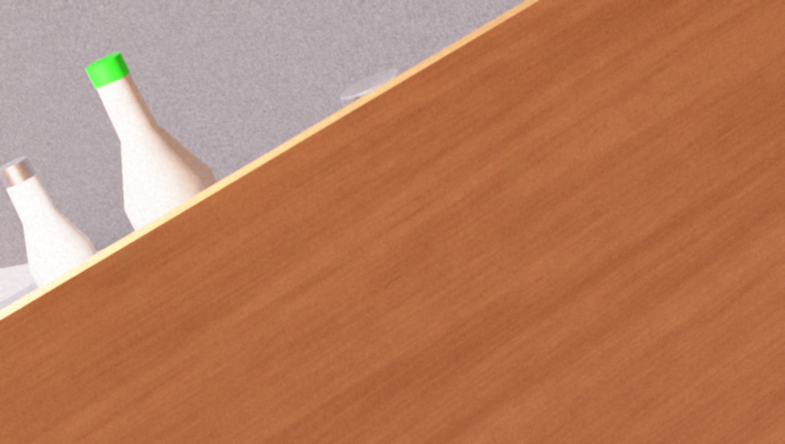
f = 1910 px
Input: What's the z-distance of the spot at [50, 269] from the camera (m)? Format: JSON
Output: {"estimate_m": 1.69}
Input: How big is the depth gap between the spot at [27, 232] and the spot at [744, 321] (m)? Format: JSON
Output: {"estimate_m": 0.36}
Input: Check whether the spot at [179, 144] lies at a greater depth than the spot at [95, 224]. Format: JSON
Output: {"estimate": false}
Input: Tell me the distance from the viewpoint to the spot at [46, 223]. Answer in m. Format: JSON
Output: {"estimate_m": 1.69}
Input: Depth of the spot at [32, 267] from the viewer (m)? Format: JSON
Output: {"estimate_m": 1.70}
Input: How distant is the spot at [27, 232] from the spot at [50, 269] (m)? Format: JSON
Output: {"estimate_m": 0.04}
